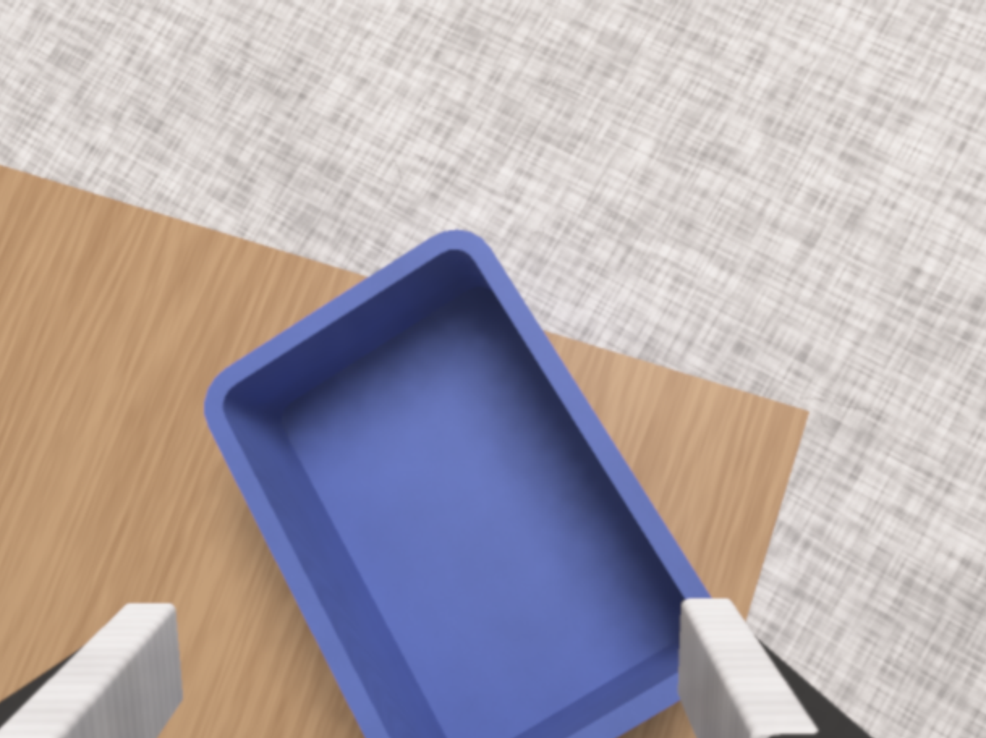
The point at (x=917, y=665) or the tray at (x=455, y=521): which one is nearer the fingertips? the tray at (x=455, y=521)
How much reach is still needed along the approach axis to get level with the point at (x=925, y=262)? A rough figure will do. 16 cm
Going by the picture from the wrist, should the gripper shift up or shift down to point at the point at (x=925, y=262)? up
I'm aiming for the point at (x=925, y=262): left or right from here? right
